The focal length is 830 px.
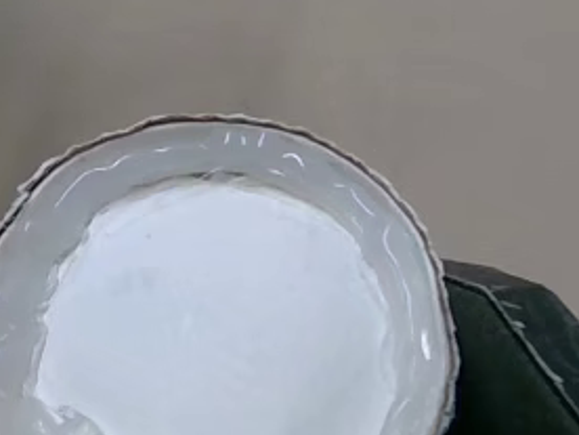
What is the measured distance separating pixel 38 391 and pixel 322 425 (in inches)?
1.05

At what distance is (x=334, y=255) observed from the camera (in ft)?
0.293

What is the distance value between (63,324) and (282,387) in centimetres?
2.2

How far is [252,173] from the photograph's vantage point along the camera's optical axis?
9.5cm

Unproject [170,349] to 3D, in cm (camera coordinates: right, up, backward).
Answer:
(-1.2, -1.3, -8.1)

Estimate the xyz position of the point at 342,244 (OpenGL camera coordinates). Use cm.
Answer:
(0.5, -0.3, -9.0)

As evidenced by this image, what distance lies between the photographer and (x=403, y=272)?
0.288ft

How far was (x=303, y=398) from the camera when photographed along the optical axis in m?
0.080

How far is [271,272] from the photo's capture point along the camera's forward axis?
0.288 ft

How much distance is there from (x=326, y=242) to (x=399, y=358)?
0.049 ft

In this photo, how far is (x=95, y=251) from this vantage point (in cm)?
8.7

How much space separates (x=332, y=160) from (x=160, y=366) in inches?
1.23

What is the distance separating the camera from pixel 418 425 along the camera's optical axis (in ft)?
0.259

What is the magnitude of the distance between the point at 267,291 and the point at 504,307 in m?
0.023

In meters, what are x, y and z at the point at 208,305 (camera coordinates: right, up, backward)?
(-0.008, -0.009, -0.085)

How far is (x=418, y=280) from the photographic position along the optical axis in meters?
0.087

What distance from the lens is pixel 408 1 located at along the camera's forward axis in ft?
1.201

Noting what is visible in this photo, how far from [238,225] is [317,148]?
14mm
